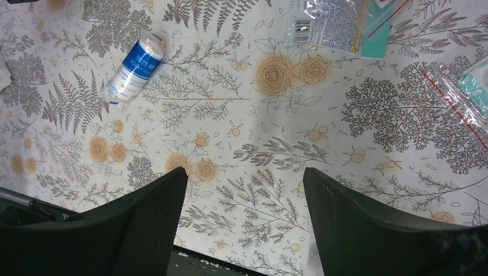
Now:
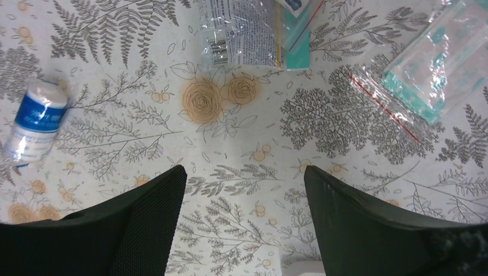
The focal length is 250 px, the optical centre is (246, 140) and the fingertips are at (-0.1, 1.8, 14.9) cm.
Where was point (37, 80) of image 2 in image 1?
[148, 33]
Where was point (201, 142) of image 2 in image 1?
[264, 112]
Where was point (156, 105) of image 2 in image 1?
[233, 72]
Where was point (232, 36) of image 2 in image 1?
[317, 18]
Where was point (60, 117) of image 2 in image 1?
[154, 67]
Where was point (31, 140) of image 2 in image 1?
[128, 81]
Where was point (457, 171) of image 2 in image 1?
out of view
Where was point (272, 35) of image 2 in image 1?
[354, 22]
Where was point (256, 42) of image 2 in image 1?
[338, 26]
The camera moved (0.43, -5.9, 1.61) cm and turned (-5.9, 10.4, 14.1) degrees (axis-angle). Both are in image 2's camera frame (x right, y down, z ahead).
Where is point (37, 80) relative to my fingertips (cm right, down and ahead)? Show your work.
Match in image 1: (148, 33)
Lens distortion: small
Corrected for the turn = (148, 33) rotated by (5.9, -10.4, -14.1) degrees = (53, 26)
Shift in y = 26 − 80 = -54 px
Pixels from centre = 26 − 140 = -114 px
Depth = (focal length × move down − pixels from centre × move ahead) ÷ shift = (250 × (-5.9) − (-114) × 1.61) ÷ (-54) = (-1475 − (-183.54)) ÷ (-54) = -1291.46 ÷ (-54) = 23.9 cm
Right of the camera ≈ -20.3 cm
Down from the camera ≈ -6.0 cm
From the fingertips = (right, down, depth) − fingertips = (-20.3, -6.0, 23.9) − (-0.1, 1.8, 14.9) = (-20.2, -7.8, 9.0) cm
If I closed now, would that point be between the fingertips? no
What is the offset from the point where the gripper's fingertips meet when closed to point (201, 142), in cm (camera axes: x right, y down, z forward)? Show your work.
Match in image 1: (264, 112)
Lens distortion: small
Corrected for the turn = (264, 112) rotated by (5.9, -10.4, -14.1) degrees = (208, 87)
Shift in y = 87 − 142 = -55 px
Pixels from centre = 87 − 140 = -53 px
Depth = (focal length × move down − pixels from centre × move ahead) ÷ shift = (250 × (-5.9) − (-53) × 1.61) ÷ (-55) = (-1475 − (-85.33)) ÷ (-55) = -1389.67 ÷ (-55) = 25.3 cm
Right of the camera = (x − centre x) × depth ÷ focal length = (201 − 246) × 25.3 ÷ 250 = -4.6 cm
Down from the camera = (y − centre y) × depth ÷ focal length = (142 − 140) × 25.3 ÷ 250 = 0.2 cm
From the fingertips = (right, down, depth) − fingertips = (-4.6, 0.2, 25.3) − (-0.1, 1.8, 14.9) = (-4.5, -1.6, 10.4) cm
If I closed now, would that point be between the fingertips? no
